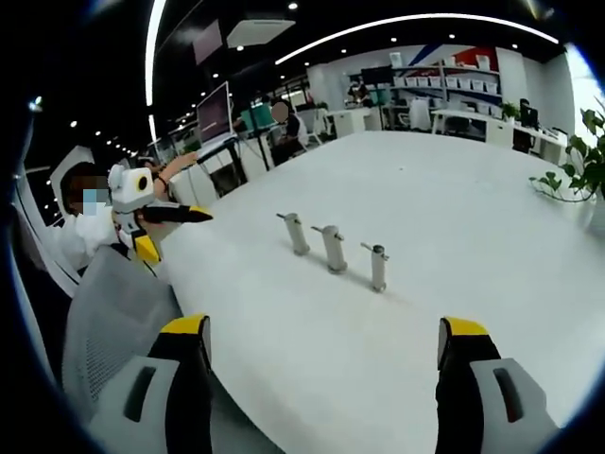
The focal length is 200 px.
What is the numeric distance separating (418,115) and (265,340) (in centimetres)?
473.5

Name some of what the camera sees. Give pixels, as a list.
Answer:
- ceiling light strips (417, 17)

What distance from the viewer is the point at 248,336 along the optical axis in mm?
204

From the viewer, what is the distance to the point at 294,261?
29.7 centimetres

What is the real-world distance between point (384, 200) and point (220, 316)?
357 mm

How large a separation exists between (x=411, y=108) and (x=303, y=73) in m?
3.10

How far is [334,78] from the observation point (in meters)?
4.36

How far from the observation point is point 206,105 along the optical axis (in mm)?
717

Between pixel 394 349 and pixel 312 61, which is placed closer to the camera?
pixel 394 349

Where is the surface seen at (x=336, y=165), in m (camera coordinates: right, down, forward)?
(0.068, -0.209, 0.619)

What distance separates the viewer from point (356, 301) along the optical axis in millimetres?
217

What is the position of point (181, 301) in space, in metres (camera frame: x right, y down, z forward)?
(-0.227, 0.119, 0.269)

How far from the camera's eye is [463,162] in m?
0.48

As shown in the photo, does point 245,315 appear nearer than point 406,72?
Yes

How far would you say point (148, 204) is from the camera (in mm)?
258

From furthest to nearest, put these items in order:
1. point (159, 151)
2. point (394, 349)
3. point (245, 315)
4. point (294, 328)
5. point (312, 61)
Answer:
point (312, 61) > point (159, 151) > point (245, 315) > point (294, 328) > point (394, 349)

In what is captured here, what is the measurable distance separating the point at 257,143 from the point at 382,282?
2236 millimetres

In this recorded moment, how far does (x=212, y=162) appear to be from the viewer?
181.9 cm
